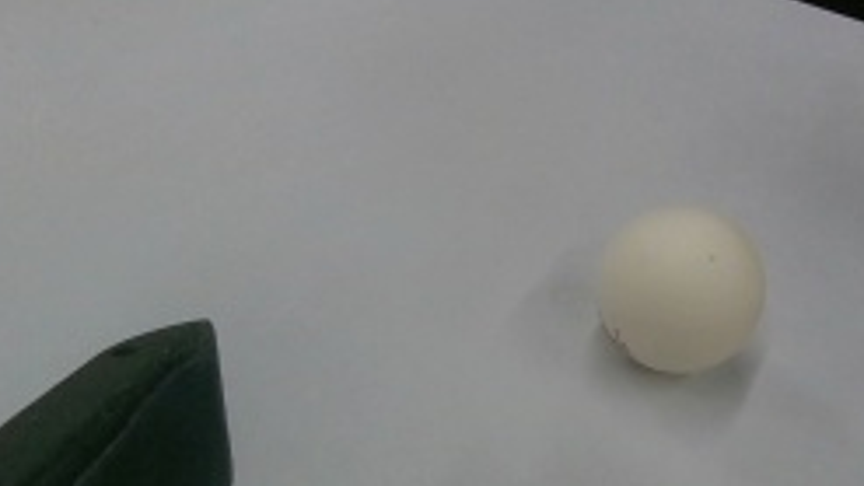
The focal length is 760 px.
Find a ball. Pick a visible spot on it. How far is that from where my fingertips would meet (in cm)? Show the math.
Where the fingertips would meet: at (572, 344), depth ≈ 11.2 cm
Ball: at (680, 288), depth ≈ 16.4 cm
Ahead = object depth - fingertip depth = 16.4 - 11.2 = 5.2 cm
Right of the fingertips ≈ 2.8 cm
Down from the fingertips ≈ -0.9 cm
Total distance = sqrt(ahead^2 + right^2 + down^2) = sqrt(5.2^2 + 2.8^2 + (-0.9)^2) = 6.0 cm
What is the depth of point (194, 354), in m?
0.08
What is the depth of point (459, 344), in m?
0.19
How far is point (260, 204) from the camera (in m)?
0.22
